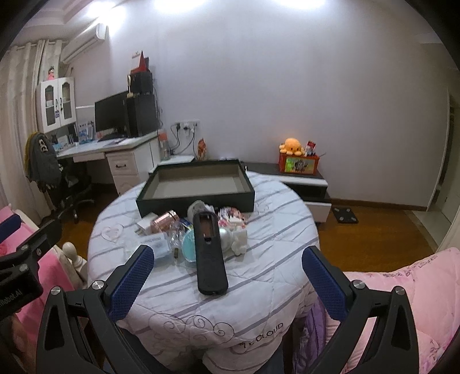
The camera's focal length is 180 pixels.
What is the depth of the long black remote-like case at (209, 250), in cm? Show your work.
Actual size ≈ 4.4 cm
Edge pixels: (195, 252), (222, 249)
Size in pixels = √((222 - 195)² + (252 - 249)²) = 27 px
Depth = focal length × actual size / size in pixels = 180 × 4.4 / 27 = 29.3 cm
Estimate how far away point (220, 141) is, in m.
1.58
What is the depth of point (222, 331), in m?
0.20
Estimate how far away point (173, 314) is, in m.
0.21
